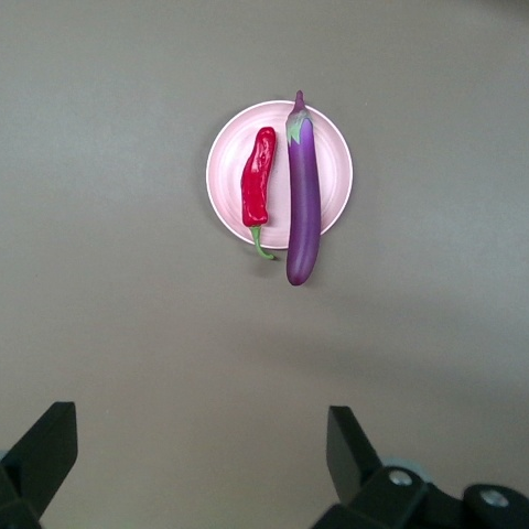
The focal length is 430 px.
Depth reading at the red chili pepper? about 568 mm
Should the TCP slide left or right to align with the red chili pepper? right
